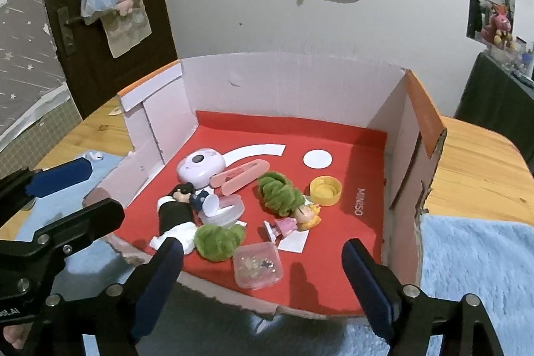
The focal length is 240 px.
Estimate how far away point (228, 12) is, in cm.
113.0
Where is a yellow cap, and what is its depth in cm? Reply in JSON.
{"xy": [325, 191], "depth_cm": 22.1}
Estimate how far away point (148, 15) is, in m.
1.105
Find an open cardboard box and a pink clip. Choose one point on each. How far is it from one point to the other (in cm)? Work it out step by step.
Open cardboard box: pixel (286, 85), depth: about 25.8 cm
Pink clip: pixel (240, 178), depth: about 23.0 cm
Difference in the image plane: about 11.7 cm
Depth difference = 25.8 - 23.0 = 2.8 cm
Straight-line distance = sqrt(difference in the image plane^2 + depth difference^2) = sqrt(11.7^2 + 2.8^2) = 12.0 cm
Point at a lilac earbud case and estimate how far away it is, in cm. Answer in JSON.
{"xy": [199, 165], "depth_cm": 24.0}
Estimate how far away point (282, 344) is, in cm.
13.4
